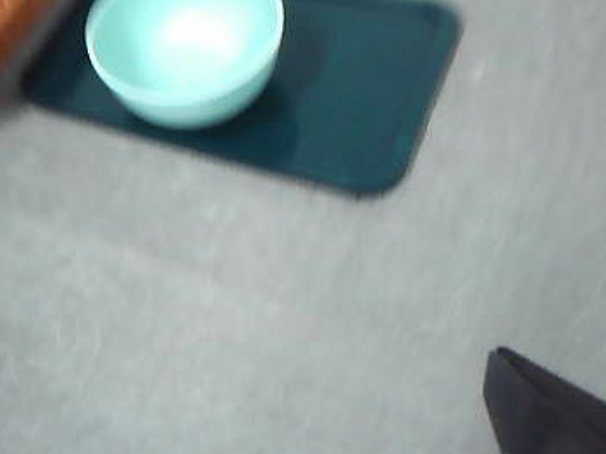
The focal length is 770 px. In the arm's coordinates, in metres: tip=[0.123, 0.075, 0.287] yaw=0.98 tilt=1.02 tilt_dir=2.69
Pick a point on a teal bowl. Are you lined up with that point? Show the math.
Teal bowl: at (183, 31)
Where the gripper would land, going straight down: below the picture
Offset right in the picture ≈ -0.061 m
Offset up in the picture ≈ 0.338 m
Picture right, in the arm's axes = (cos(yaw), sin(yaw)) = (cos(0.98), sin(0.98)) = (0.557, 0.830)
Picture up, in the arm's axes = (-sin(yaw), cos(yaw)) = (-0.830, 0.557)
Move = offset right · picture right + offset up · picture up = -0.061 · (0.557, 0.830) + 0.338 · (-0.830, 0.557) = (-0.315, 0.138) m
Goal = tip + move = (0.123, 0.075) + (-0.315, 0.138) = (-0.192, 0.213) m
Distance to move = √((-0.315)² + 0.138²) = 0.344 m
Lined up (within 0.02 m)? 0.344 ≥ 0.02, so no
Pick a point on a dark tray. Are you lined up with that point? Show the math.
Dark tray: at (336, 121)
Where the gripper would land, going straight down: below the picture
Offset right in the picture ≈ 0.031 m
Offset up in the picture ≈ 0.266 m
Picture right, in the arm's axes = (cos(yaw), sin(yaw)) = (cos(0.98), sin(0.98)) = (0.557, 0.830)
Picture up, in the arm's axes = (-sin(yaw), cos(yaw)) = (-0.830, 0.557)
Move = offset right · picture right + offset up · picture up = 0.031 · (0.557, 0.830) + 0.266 · (-0.830, 0.557) = (-0.204, 0.174) m
Goal = tip + move = (0.123, 0.075) + (-0.204, 0.174) = (-0.081, 0.249) m
Distance to move = √((-0.204)² + 0.174²) = 0.268 m
Lined up (within 0.02 m)? 0.268 ≥ 0.02, so no
